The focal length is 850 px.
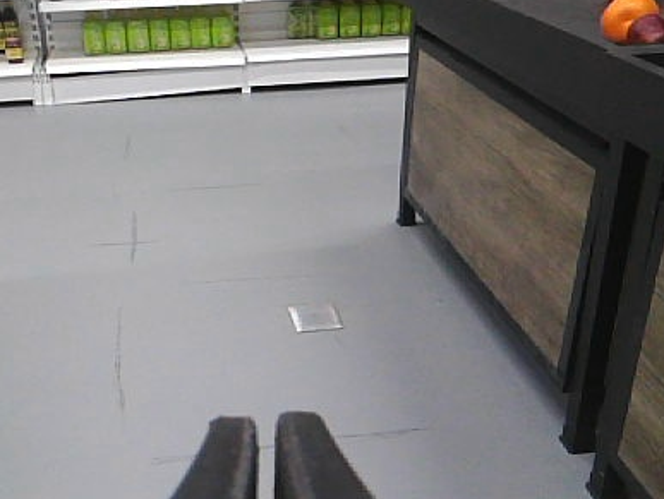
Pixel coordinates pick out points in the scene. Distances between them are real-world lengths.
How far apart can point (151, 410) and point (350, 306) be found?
61.2cm

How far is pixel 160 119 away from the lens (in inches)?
141.49

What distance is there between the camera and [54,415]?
1695mm

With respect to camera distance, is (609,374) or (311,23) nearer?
(609,374)

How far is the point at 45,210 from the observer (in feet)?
8.80

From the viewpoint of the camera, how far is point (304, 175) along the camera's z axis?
2.98m

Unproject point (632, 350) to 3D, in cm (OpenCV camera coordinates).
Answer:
(45.1, 15.4, 133.5)

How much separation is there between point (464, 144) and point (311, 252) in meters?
0.59

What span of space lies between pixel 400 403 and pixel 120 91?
2.59 metres

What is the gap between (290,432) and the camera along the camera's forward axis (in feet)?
0.37

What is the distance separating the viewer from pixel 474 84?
1.91 metres

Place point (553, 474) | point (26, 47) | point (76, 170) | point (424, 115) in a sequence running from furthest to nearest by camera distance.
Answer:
point (26, 47)
point (76, 170)
point (424, 115)
point (553, 474)

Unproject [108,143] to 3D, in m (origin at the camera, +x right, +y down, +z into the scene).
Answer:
(-0.883, -0.422, 3.314)

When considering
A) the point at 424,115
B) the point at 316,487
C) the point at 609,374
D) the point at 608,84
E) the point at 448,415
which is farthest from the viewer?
the point at 424,115

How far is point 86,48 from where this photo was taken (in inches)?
154.26

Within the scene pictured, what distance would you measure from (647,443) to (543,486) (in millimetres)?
269

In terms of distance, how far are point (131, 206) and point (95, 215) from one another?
12.2 cm

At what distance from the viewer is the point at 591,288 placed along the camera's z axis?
1.48 m

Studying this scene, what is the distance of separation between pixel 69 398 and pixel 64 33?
8.898 ft

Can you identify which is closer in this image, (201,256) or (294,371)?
(294,371)

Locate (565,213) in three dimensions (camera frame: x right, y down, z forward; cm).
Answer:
(41.1, -6.3, 155.8)

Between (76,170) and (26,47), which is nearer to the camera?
(76,170)

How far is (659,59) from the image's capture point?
4.014 feet
